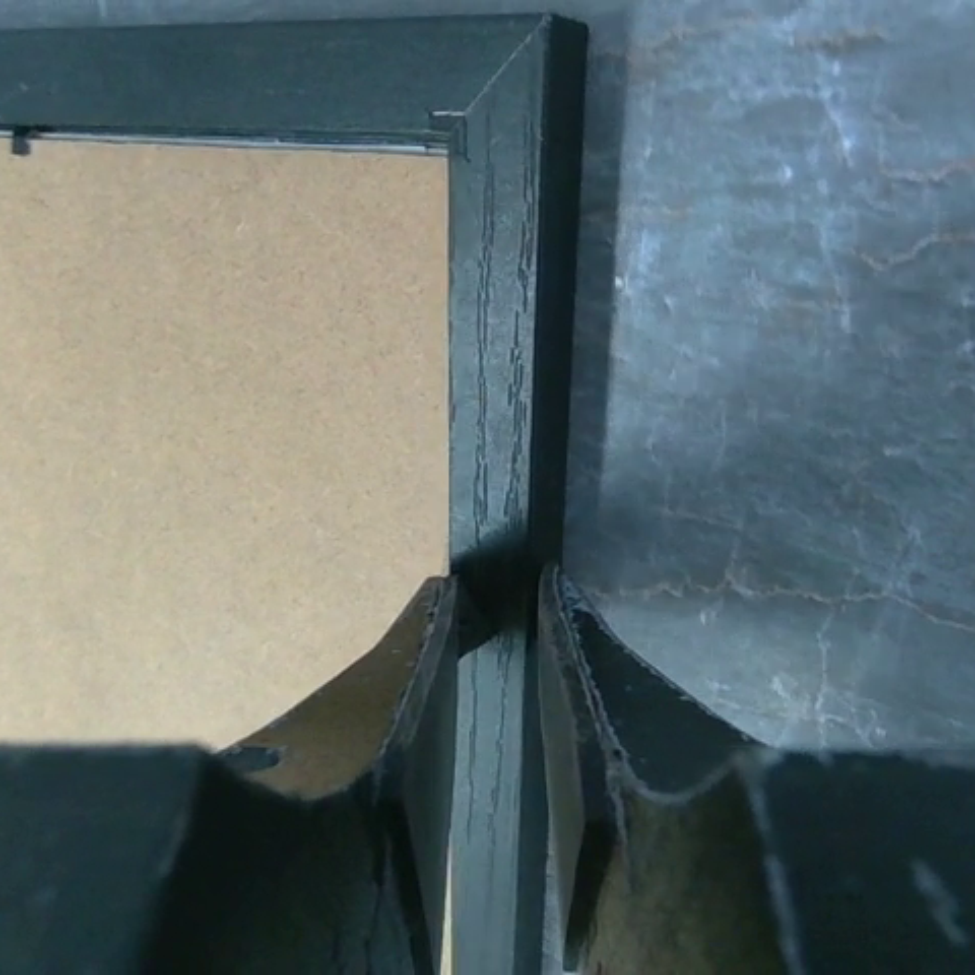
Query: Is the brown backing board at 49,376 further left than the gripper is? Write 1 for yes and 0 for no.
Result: 1
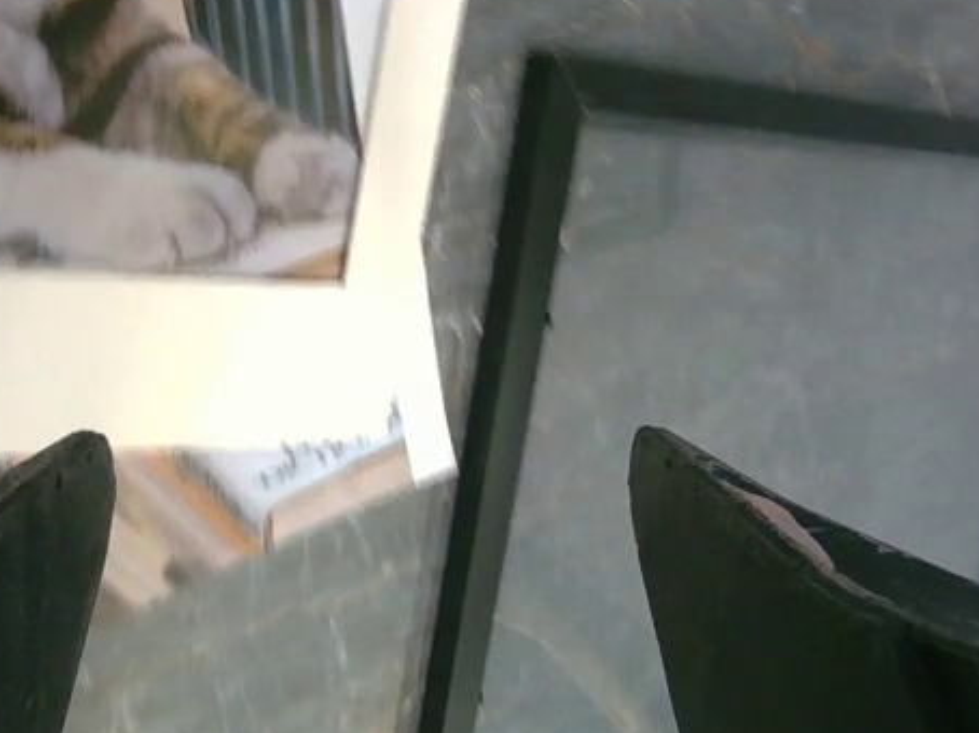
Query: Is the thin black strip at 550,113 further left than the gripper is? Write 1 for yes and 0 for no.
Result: 0
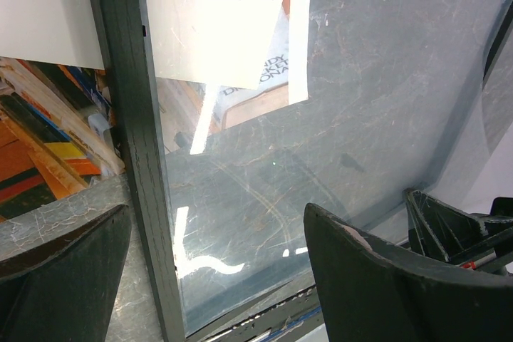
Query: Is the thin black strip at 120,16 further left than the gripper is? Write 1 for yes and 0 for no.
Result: 1
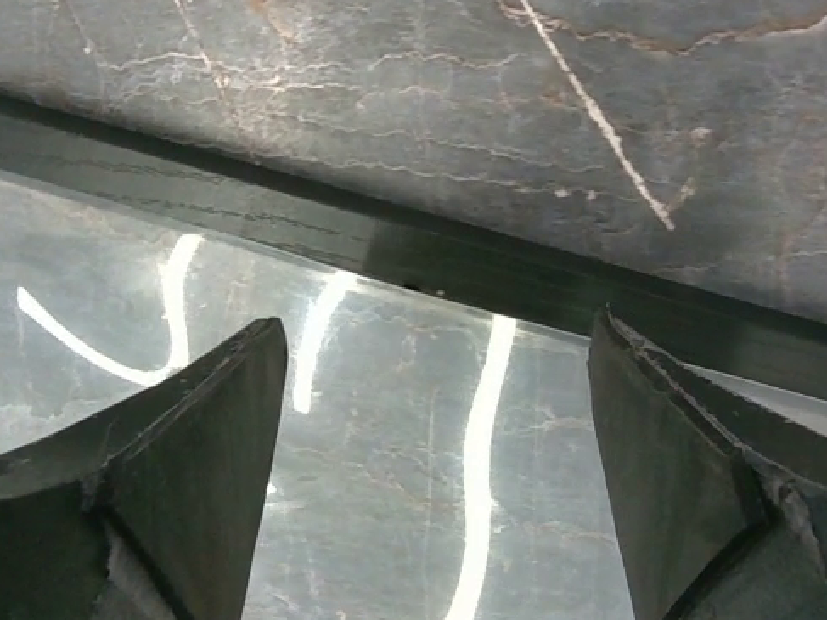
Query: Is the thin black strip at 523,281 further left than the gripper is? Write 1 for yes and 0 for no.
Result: 0
